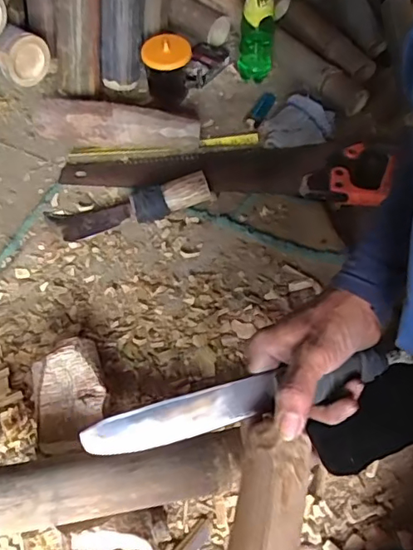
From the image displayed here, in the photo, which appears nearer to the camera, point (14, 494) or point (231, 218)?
point (14, 494)

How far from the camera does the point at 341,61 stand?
0.869 m

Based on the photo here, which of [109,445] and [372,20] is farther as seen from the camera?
[372,20]

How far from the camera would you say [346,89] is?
0.826m

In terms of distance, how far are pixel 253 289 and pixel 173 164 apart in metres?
0.250

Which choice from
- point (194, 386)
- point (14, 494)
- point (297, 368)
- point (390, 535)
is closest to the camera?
point (297, 368)

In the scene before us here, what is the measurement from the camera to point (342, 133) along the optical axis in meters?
0.826

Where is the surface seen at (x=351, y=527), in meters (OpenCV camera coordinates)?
(0.144, 0.251, 0.528)

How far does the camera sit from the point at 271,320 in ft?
2.145

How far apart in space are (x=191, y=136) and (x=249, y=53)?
0.210 meters

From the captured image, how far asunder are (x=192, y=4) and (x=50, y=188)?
419 millimetres

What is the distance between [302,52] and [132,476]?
70.0 cm

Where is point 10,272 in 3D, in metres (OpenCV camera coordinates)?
(-0.257, -0.004, 0.693)

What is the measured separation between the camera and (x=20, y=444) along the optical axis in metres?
0.576

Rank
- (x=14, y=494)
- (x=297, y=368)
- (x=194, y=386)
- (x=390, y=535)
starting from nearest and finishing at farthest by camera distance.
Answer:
(x=297, y=368)
(x=14, y=494)
(x=390, y=535)
(x=194, y=386)

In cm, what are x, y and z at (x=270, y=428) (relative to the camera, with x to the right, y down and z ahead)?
(4.8, 11.6, 40.0)

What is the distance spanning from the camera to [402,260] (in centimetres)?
42.4

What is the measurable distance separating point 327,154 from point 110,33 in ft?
1.251

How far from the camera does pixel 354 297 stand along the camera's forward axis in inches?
16.35

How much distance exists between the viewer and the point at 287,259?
697mm

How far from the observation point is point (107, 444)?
40.6 centimetres

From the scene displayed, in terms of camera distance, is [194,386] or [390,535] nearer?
[390,535]

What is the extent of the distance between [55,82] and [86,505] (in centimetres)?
71.4
